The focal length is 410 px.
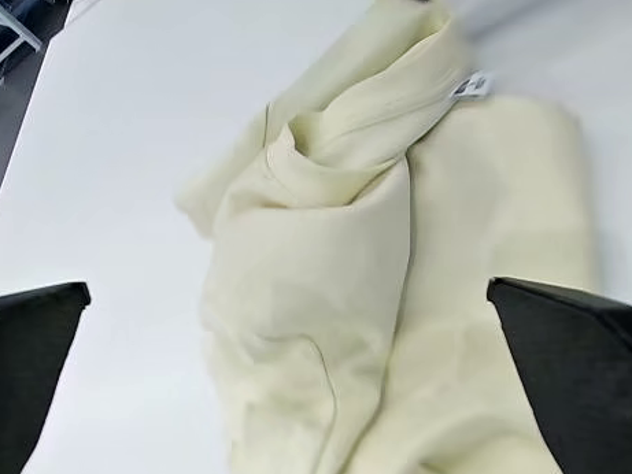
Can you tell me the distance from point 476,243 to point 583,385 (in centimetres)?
14.4

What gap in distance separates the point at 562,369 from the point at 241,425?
0.178m

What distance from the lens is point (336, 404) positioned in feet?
0.608

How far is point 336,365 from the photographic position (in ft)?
0.637

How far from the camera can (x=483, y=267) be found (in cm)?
19.5

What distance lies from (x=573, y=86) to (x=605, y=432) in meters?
0.223

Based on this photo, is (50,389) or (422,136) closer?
(50,389)

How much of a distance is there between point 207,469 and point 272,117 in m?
0.224

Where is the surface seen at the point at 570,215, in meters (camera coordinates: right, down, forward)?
(0.115, -0.009, 0.190)

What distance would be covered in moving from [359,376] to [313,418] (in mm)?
30

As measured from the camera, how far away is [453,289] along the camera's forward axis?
0.640ft

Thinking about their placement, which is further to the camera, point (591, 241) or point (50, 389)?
point (591, 241)

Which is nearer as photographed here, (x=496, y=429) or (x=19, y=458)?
(x=19, y=458)

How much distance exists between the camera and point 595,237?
0.183 m

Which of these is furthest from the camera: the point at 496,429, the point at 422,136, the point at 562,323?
the point at 422,136

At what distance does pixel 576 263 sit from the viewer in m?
0.178

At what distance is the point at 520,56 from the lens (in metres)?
0.257

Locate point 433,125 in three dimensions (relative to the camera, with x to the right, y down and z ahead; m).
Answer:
(0.067, -0.063, 0.246)

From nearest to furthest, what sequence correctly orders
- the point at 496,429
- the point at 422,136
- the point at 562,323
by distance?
the point at 562,323
the point at 496,429
the point at 422,136

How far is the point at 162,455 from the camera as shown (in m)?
0.235

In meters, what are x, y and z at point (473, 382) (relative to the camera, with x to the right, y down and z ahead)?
(0.065, 0.060, 0.165)

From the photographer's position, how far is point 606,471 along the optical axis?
0.059 metres

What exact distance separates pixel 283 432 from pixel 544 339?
0.501ft
